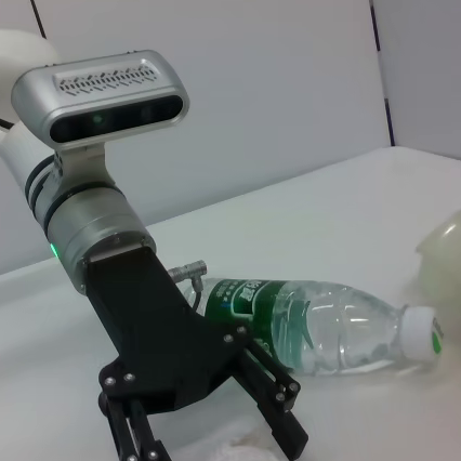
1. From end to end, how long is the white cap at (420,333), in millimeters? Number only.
33
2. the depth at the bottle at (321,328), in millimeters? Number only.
414
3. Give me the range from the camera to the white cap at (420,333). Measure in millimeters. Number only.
388
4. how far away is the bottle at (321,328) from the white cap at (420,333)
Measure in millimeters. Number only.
58
